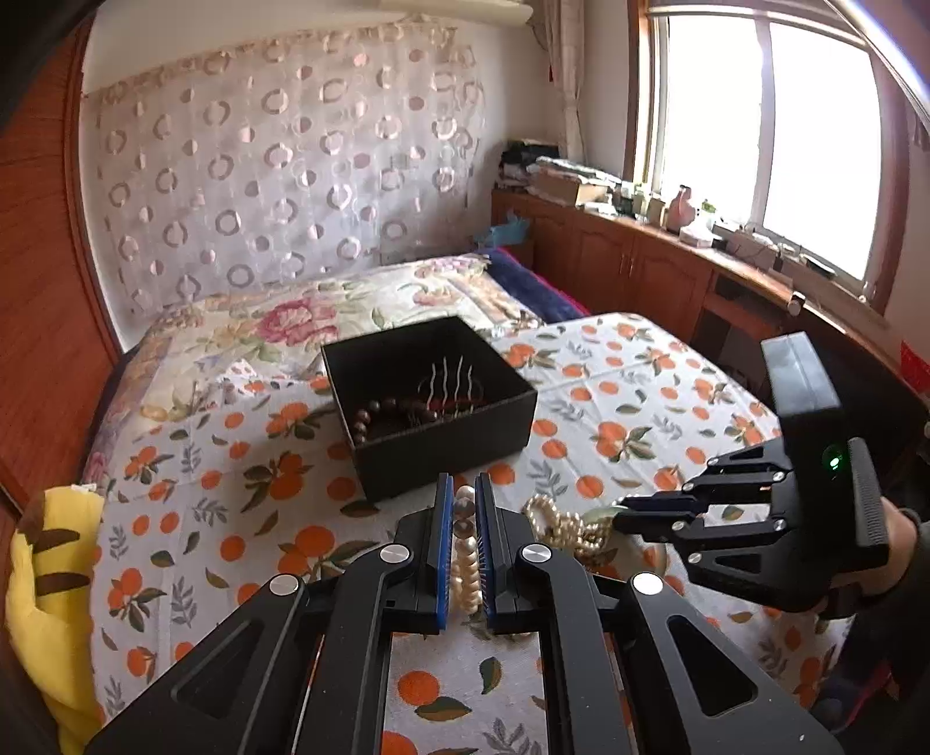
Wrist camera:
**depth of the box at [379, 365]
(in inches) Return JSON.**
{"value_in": 12.1}

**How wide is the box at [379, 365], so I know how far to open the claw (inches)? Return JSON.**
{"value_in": 5.7}

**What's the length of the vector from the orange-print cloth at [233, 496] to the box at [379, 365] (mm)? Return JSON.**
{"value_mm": 167}

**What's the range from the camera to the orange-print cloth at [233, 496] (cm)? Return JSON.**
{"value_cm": 22.3}

